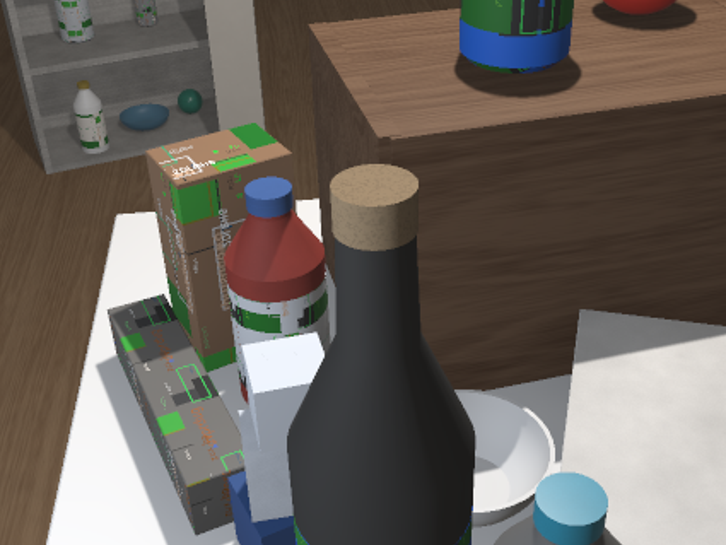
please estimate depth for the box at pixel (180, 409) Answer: 62.5 cm
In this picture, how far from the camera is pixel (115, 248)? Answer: 87.3 cm
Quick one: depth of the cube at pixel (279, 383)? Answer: 48.7 cm
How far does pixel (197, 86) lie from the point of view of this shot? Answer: 278.1 cm
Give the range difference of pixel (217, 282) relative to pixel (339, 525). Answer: 31.8 cm
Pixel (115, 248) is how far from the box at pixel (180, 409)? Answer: 29.1 cm
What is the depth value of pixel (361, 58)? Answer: 67.6 cm
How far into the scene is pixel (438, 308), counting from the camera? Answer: 64.5 cm
